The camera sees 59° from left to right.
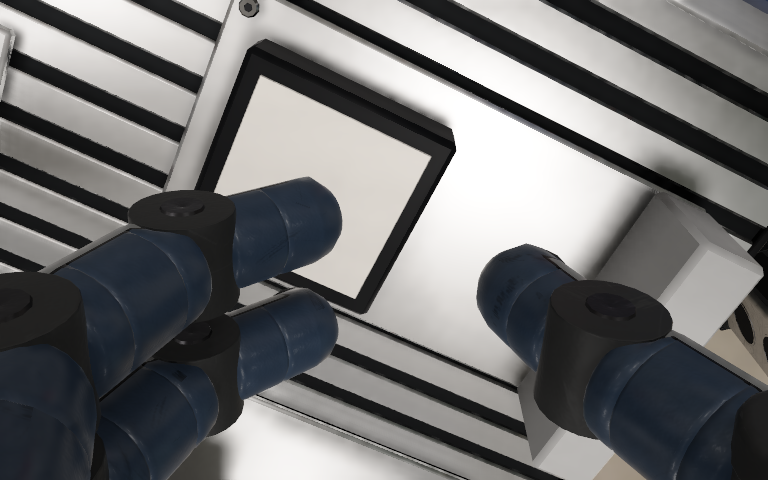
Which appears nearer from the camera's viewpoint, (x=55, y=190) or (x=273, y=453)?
(x=55, y=190)

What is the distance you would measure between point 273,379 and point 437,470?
36.4 centimetres

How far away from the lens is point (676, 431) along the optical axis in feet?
0.28

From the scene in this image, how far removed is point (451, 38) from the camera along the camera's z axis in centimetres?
33.9

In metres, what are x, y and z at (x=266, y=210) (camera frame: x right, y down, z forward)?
(-0.019, -0.005, 0.109)

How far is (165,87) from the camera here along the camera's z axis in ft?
1.17

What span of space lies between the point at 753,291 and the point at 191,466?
2.624 ft

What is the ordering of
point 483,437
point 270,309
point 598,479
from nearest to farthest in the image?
point 270,309
point 483,437
point 598,479

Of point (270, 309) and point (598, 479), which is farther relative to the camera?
point (598, 479)

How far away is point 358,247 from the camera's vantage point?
35.0cm

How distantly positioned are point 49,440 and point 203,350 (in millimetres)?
49

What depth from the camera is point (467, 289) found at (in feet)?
1.29

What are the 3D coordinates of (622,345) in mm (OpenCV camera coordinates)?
(34, 15, 96)

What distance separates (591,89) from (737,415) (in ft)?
0.96

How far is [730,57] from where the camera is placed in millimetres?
337

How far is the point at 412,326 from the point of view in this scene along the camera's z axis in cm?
40.5

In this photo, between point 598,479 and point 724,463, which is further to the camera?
point 598,479

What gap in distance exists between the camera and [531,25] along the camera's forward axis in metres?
0.33

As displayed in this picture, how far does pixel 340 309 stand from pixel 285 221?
11.61 inches

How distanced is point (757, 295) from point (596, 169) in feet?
2.28

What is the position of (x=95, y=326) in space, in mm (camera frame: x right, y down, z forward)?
(-34, 10, 80)

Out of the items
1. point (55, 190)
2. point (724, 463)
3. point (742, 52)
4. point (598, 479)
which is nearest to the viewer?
point (724, 463)

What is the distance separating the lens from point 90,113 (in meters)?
0.36
